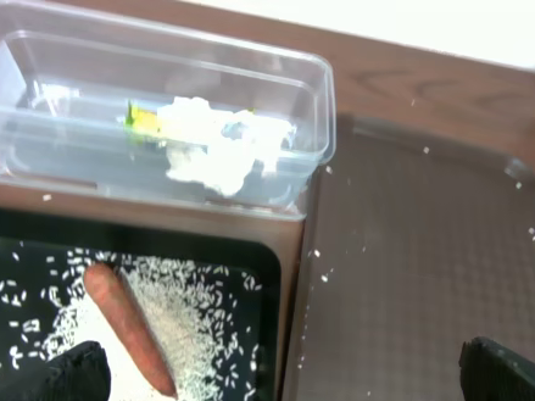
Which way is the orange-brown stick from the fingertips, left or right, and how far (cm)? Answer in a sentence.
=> Centering the tool tip on the orange-brown stick calls for a sideways translation of 13.1cm to the left.
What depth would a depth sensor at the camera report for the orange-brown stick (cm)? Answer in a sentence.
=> Seen from the camera, the orange-brown stick lies at a depth of 30.9cm.
